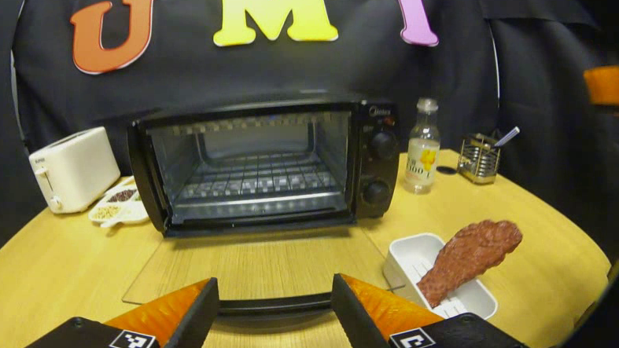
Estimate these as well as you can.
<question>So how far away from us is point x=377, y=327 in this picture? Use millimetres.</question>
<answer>Measured from the camera, point x=377, y=327 is 82 mm away.</answer>
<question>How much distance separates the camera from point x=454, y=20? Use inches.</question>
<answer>The range from the camera to point x=454, y=20 is 24 in.</answer>
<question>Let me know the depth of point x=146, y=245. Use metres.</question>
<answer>The z-distance from the camera to point x=146, y=245 is 0.30 m.</answer>
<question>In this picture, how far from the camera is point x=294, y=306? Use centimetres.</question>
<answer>The distance from the camera to point x=294, y=306 is 20 cm.</answer>
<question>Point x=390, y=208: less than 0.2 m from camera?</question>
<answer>nope</answer>
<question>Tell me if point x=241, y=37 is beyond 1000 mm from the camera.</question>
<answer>nope</answer>
